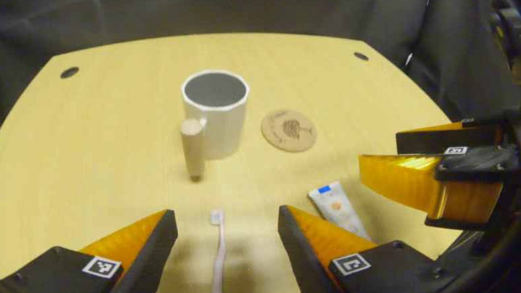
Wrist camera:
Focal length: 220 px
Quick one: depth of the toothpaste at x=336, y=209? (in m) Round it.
0.27 meters

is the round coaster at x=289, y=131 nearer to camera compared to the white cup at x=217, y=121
No

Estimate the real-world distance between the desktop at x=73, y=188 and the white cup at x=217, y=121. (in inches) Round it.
9 inches

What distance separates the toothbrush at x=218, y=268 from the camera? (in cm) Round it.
20 centimeters

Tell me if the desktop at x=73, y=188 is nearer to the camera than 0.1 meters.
No

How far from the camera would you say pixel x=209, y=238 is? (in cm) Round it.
23 centimeters

